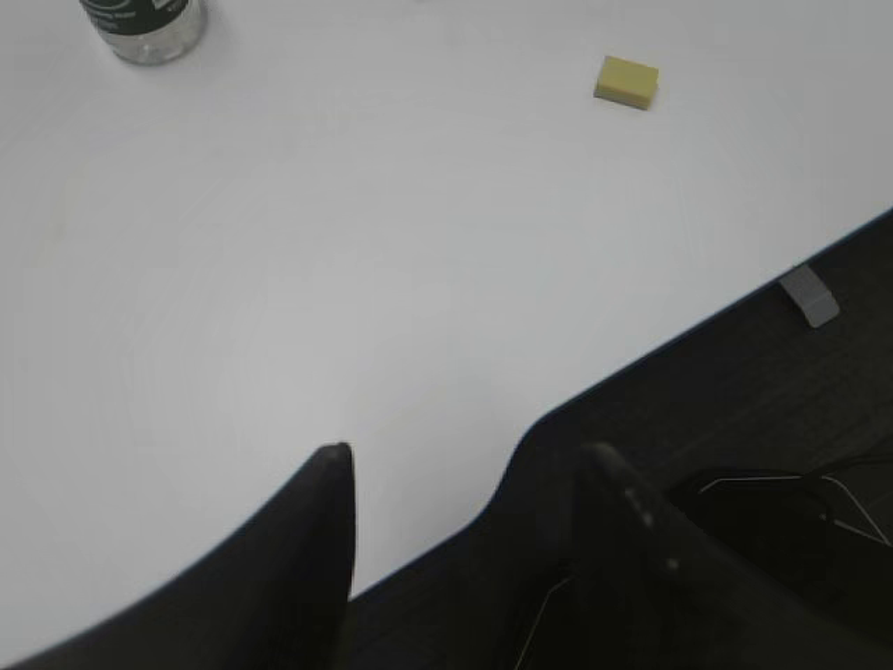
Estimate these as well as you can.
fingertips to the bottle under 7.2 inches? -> No.
